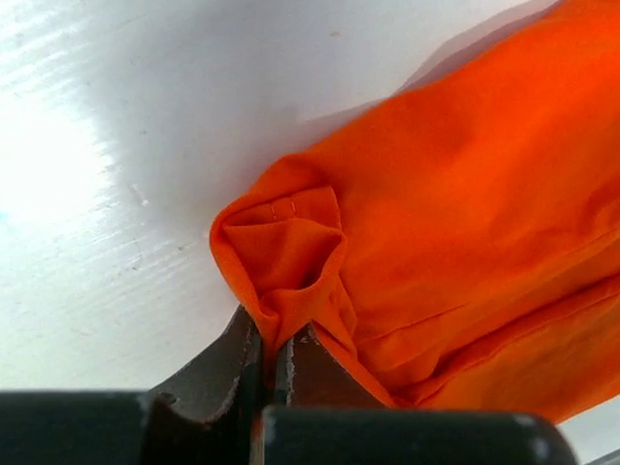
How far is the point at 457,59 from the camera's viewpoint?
145mm

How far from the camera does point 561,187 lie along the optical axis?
0.568 feet

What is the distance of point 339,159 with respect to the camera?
147 mm

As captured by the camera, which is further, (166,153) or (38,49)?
(166,153)

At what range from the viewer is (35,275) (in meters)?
0.147

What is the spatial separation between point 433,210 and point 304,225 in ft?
0.156

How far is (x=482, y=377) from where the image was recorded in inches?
8.69

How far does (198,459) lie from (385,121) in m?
0.116

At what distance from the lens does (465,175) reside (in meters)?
0.157

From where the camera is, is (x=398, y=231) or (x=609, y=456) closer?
(x=398, y=231)

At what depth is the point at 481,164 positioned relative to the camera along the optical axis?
0.513 feet

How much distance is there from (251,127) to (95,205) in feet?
0.162

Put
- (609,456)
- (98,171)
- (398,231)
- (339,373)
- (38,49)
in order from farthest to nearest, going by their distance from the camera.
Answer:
(609,456), (398,231), (98,171), (38,49), (339,373)

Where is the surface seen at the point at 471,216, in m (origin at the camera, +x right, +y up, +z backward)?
(0.054, 0.005, -0.168)

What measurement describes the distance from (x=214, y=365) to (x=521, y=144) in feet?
0.392

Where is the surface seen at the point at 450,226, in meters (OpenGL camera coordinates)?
(0.047, 0.002, -0.168)

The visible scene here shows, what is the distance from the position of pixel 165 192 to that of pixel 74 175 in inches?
0.96

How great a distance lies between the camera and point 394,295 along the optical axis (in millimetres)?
175

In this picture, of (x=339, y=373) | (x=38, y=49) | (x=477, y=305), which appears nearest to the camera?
(x=339, y=373)

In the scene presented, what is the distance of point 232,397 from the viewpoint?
7.6 centimetres

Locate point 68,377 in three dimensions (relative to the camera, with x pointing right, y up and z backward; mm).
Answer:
(-86, -52, -174)

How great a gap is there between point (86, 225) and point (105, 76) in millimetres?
44

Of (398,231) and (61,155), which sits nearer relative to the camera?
(61,155)
